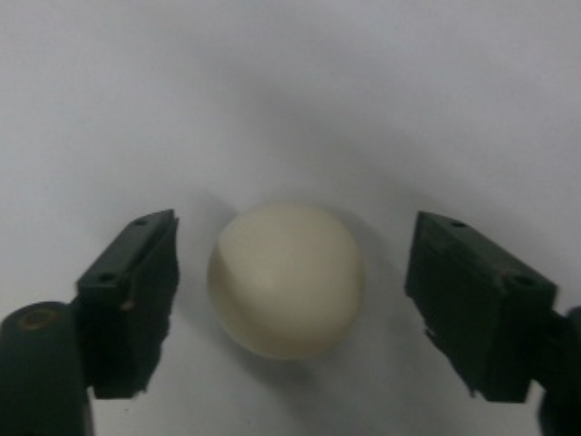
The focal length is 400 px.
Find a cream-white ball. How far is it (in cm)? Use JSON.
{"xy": [284, 262], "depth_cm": 8.9}
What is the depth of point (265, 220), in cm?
9.5
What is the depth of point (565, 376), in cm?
6.0
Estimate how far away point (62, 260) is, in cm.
12.8
